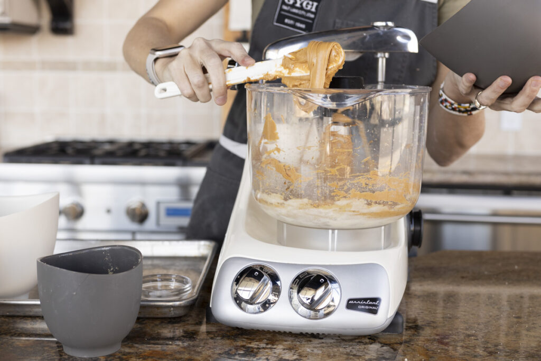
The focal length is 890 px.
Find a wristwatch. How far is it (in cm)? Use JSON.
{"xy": [157, 55], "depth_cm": 142.2}
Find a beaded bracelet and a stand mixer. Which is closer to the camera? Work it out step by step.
Beaded bracelet: pixel (456, 105), depth ~ 148.0 cm
Stand mixer: pixel (325, 200), depth ~ 113.2 cm
Compare the depths: 113.2 < 148.0
Closer: stand mixer
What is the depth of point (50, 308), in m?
1.033
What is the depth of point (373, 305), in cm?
110.9
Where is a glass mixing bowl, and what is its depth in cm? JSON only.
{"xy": [337, 153], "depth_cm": 112.2}
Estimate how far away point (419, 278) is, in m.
1.348
